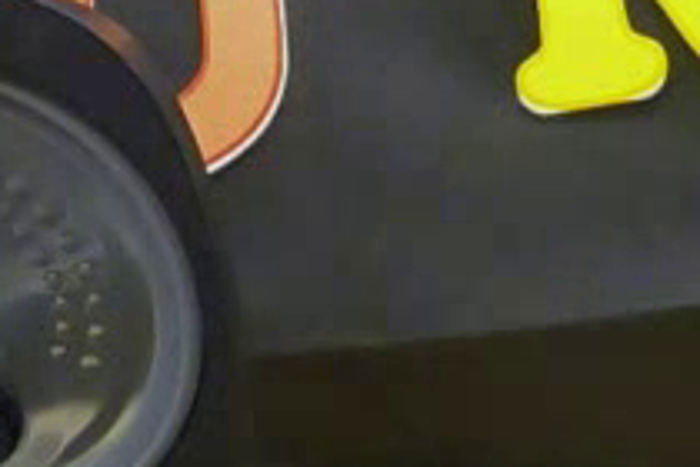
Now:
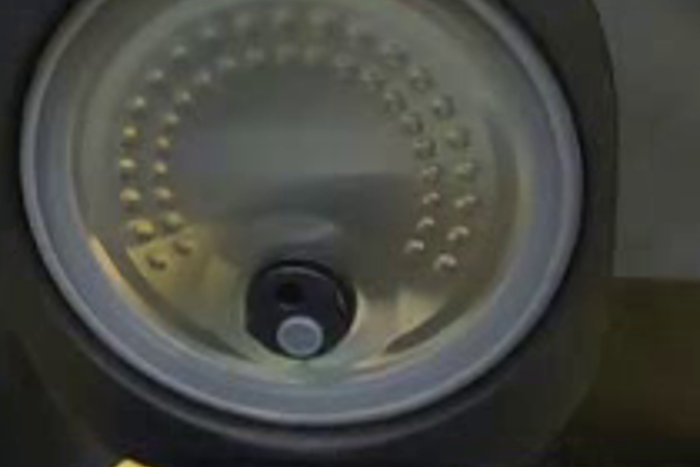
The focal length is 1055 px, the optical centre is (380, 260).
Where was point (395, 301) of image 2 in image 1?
[57, 408]
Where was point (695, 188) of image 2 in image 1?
[483, 239]
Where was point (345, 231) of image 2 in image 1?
[1, 347]
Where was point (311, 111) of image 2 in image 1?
out of view
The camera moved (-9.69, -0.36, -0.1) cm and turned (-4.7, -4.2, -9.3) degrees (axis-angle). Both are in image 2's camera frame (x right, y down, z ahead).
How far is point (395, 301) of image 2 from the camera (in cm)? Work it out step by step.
In image 1: (57, 408)
Lens distortion: too large to triangulate
Estimated depth ≈ 36.5 cm
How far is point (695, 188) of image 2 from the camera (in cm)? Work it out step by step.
In image 1: (483, 239)
Lens distortion: too large to triangulate
Estimated depth ≈ 75.3 cm
